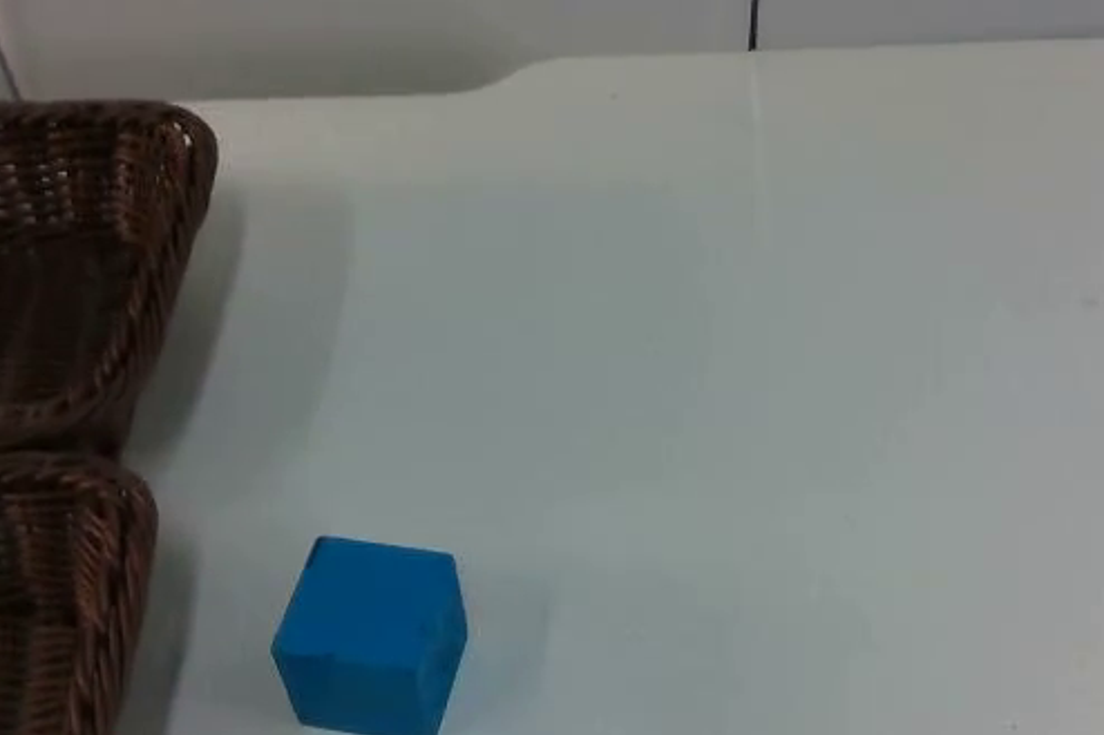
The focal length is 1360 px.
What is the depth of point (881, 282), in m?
0.615
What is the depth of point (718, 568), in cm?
52.2
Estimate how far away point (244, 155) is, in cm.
68.7
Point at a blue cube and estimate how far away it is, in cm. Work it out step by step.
Pixel: (369, 644)
Opposite edges: (355, 730), (385, 545)
Size in pixels = √((385 - 355)² + (730 - 545)²) = 187 px
Real size ≈ 6.6 cm
Distance from the camera = focal length · real size / size in pixels = 1360 · 6.6 / 187 = 48.0 cm
